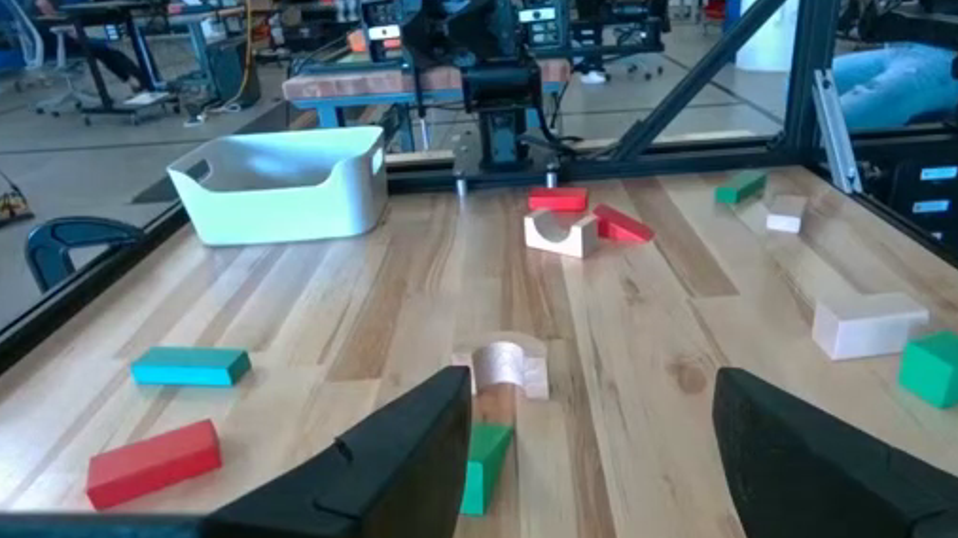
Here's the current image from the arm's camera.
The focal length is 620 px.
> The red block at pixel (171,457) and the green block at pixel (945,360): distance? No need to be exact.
43 cm
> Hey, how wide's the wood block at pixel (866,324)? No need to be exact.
4 cm
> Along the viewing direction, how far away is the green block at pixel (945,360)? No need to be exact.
34 cm
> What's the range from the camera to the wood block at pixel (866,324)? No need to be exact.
39 cm
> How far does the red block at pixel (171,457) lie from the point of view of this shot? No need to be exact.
33 cm
